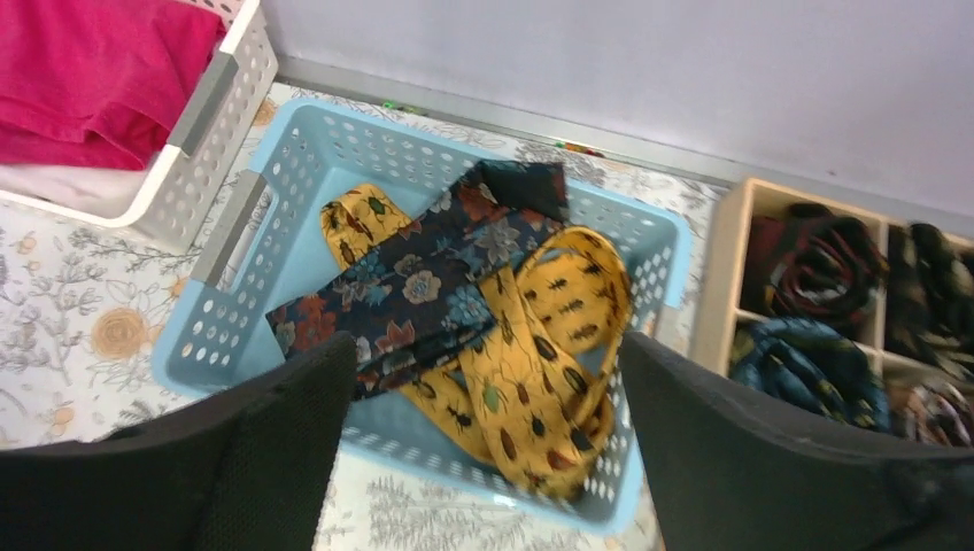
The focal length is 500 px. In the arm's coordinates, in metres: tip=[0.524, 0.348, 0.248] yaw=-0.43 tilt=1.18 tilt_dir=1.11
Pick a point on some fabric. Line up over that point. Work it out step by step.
Fabric: at (796, 361)
Where the gripper would land: (473, 396)
Gap right in the picture ≈ 0.226 m
Gap up in the picture ≈ 0.022 m
Picture right, in the arm's axes = (cos(yaw), sin(yaw)) = (cos(-0.43), sin(-0.43)) = (0.909, -0.417)
Picture up, in the arm's axes = (-sin(yaw), cos(yaw)) = (0.417, 0.909)
Move = gap right × picture right + gap up × picture up = 0.226 × (0.909, -0.417) + 0.022 × (0.417, 0.909) = (0.215, -0.074) m
Goal = tip + move = (0.524, 0.348) + (0.215, -0.074) = (0.739, 0.274) m
Length of the move = √(0.215² + (-0.074)²) = 0.227 m
Lined up already (within 0.02 m)? 0.227 ≥ 0.02, so no
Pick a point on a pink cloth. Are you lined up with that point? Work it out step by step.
Pink cloth: at (102, 57)
Where the gripper would land: (473, 396)
Gap right in the picture ≈ -0.283 m
Gap up in the picture ≈ 0.245 m
Picture right, in the arm's axes = (cos(yaw), sin(yaw)) = (cos(-0.43), sin(-0.43)) = (0.909, -0.417)
Picture up, in the arm's axes = (-sin(yaw), cos(yaw)) = (0.417, 0.909)
Move = gap right × picture right + gap up × picture up = -0.283 × (0.909, -0.417) + 0.245 × (0.417, 0.909) = (-0.155, 0.341) m
Goal = tip + move = (0.524, 0.348) + (-0.155, 0.341) = (0.369, 0.689) m
Length of the move = √((-0.155)² + 0.341²) = 0.375 m
Lined up (within 0.02 m)? 0.375 ≥ 0.02, so no
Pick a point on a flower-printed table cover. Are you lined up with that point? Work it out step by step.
Flower-printed table cover: at (90, 286)
Where the gripper would land: (473, 396)
Gap right in the picture ≈ -0.295 m
Gap up in the picture ≈ 0.082 m
Picture right, in the arm's axes = (cos(yaw), sin(yaw)) = (cos(-0.43), sin(-0.43)) = (0.909, -0.417)
Picture up, in the arm's axes = (-sin(yaw), cos(yaw)) = (0.417, 0.909)
Move = gap right × picture right + gap up × picture up = -0.295 × (0.909, -0.417) + 0.082 × (0.417, 0.909) = (-0.234, 0.198) m
Goal = tip + move = (0.524, 0.348) + (-0.234, 0.198) = (0.290, 0.546) m
Length of the move = √((-0.234)² + 0.198²) = 0.307 m
Lined up (within 0.02 m)? 0.307 ≥ 0.02, so no
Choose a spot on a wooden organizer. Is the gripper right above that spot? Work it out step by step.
Wooden organizer: at (759, 198)
Where the gripper would land: (473, 396)
Gap right in the picture ≈ 0.227 m
Gap up in the picture ≈ 0.153 m
Picture right, in the arm's axes = (cos(yaw), sin(yaw)) = (cos(-0.43), sin(-0.43)) = (0.909, -0.417)
Picture up, in the arm's axes = (-sin(yaw), cos(yaw)) = (0.417, 0.909)
Move = gap right × picture right + gap up × picture up = 0.227 × (0.909, -0.417) + 0.153 × (0.417, 0.909) = (0.270, 0.044) m
Goal = tip + move = (0.524, 0.348) + (0.270, 0.044) = (0.794, 0.392) m
Length of the move = √(0.270² + 0.044²) = 0.274 m
Lined up (within 0.02 m)? 0.274 ≥ 0.02, so no
